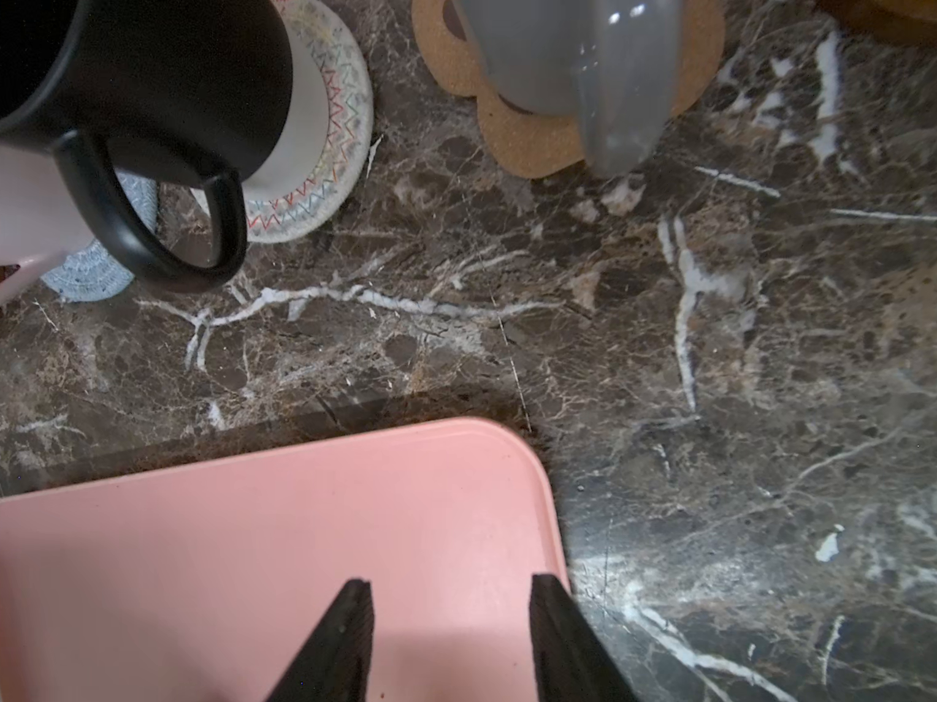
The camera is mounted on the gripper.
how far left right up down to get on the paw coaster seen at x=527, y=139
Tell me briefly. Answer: 0.032 meters to the right and 0.088 meters up.
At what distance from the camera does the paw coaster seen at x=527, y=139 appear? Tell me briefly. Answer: Depth: 0.164 meters.
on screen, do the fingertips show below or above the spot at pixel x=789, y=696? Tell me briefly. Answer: The fingertips appear above the spot at pixel x=789, y=696 in the picture.
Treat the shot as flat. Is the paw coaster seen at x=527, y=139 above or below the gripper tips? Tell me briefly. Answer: In the shot, the paw coaster seen at x=527, y=139 is above the gripper tips.
